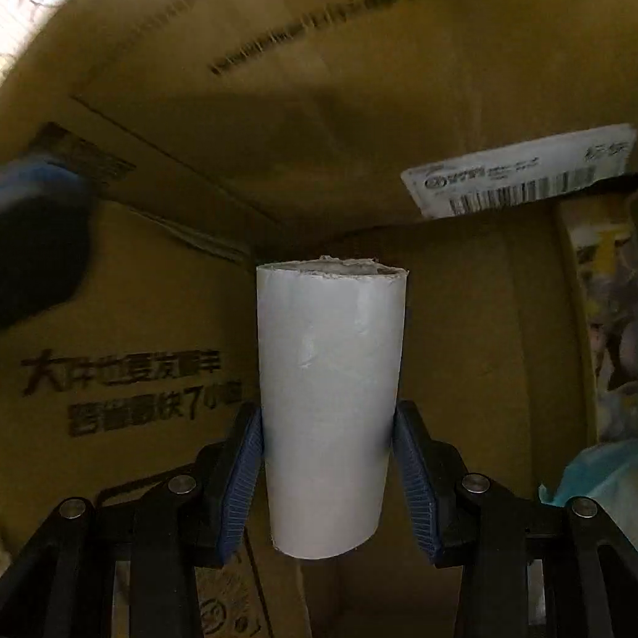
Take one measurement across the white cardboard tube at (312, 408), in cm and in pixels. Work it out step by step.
Real span ≈ 3.9 cm
Endpoints: (261, 408), (395, 408)
Span in pixels = 395 - 261 = 134 px
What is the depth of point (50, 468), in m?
0.082
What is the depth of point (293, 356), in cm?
9.8
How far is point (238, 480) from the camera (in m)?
0.083
